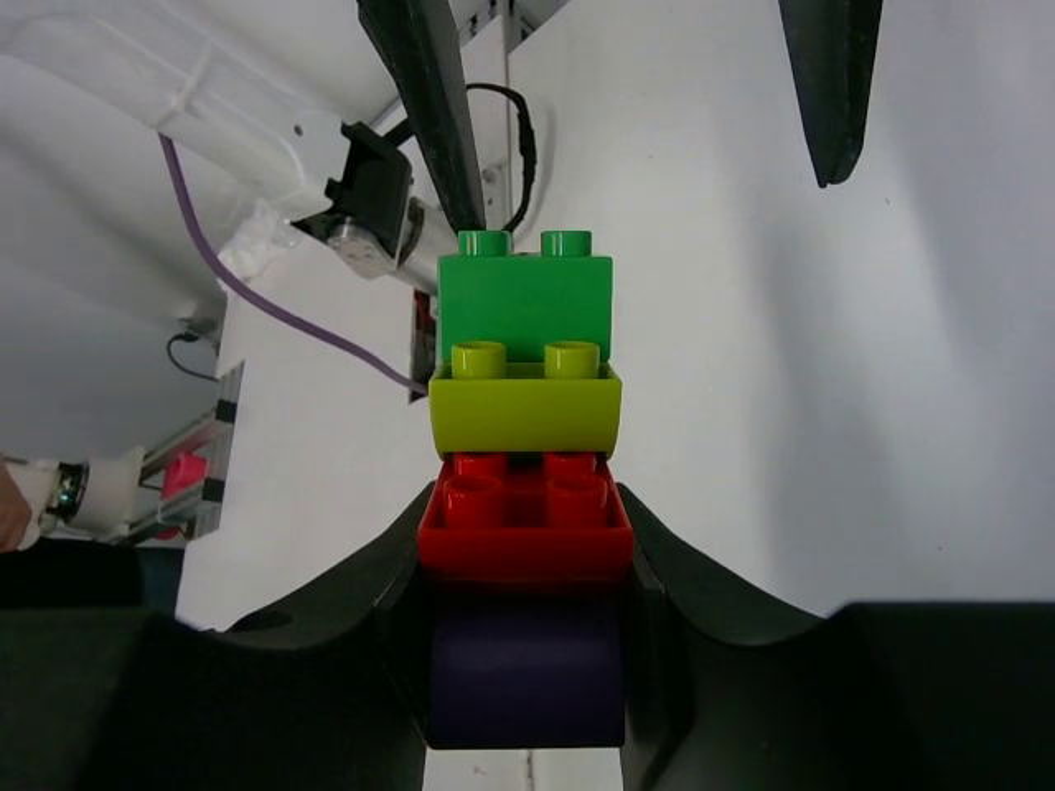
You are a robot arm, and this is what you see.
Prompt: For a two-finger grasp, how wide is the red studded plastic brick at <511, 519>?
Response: 1.3 inches

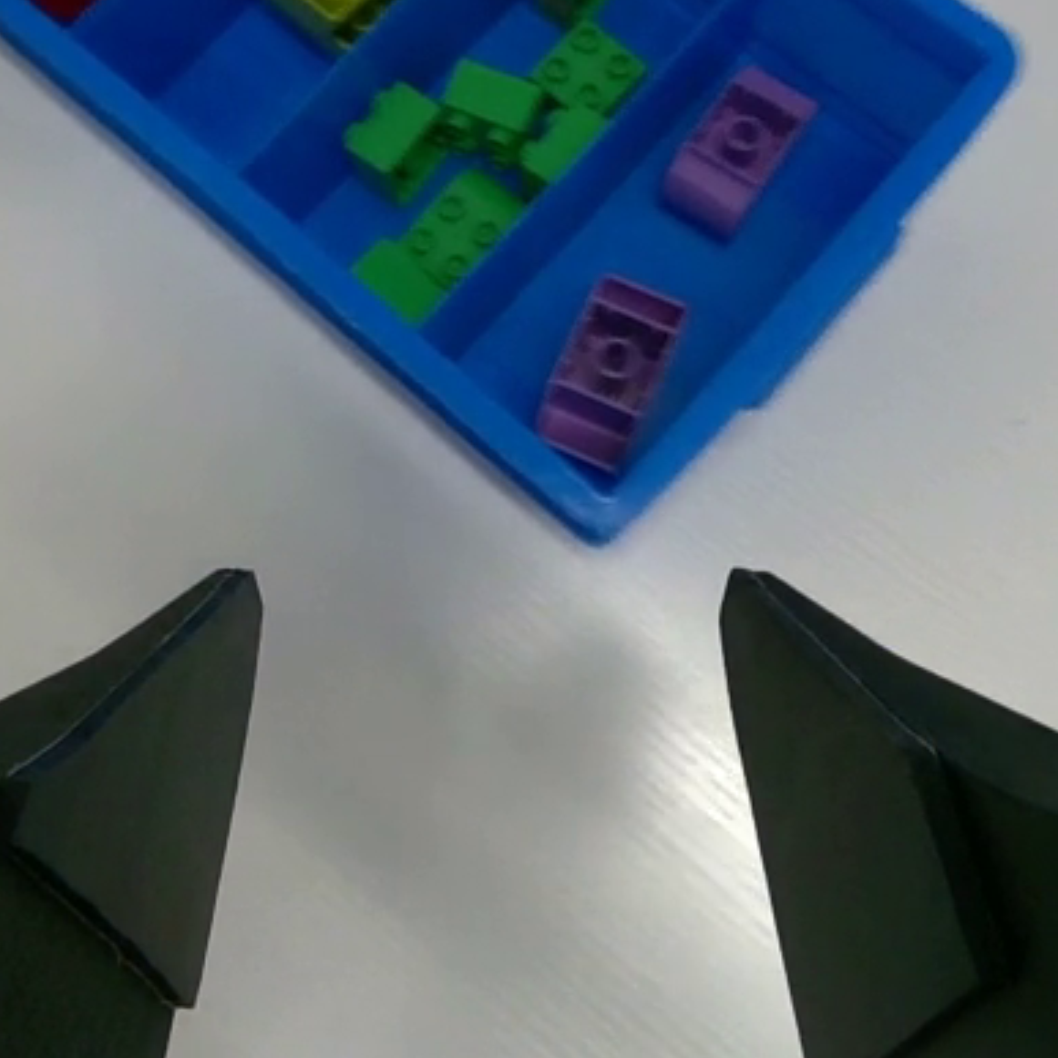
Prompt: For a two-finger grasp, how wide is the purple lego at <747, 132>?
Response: 1.2 inches

